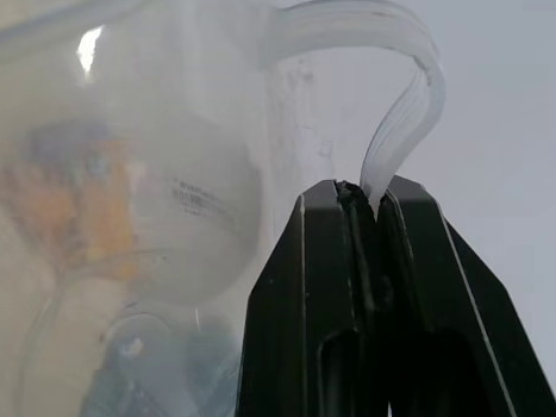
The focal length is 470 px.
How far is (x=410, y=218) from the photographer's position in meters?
0.068

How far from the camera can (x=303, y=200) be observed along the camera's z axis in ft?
0.244

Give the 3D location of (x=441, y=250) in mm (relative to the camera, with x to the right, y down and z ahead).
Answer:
(22, 6, 63)

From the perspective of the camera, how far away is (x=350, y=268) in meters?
0.064

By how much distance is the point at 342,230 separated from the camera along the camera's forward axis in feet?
0.225

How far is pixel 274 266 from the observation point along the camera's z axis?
6.5 centimetres

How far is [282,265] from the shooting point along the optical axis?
2.53 inches

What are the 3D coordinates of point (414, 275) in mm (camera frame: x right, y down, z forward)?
(18, 9, 60)

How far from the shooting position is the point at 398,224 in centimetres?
6.8

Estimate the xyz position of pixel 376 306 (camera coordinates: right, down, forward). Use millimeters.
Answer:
(14, 14, 66)

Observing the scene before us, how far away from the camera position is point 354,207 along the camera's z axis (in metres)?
0.074

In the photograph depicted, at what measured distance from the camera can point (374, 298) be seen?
6.6 cm
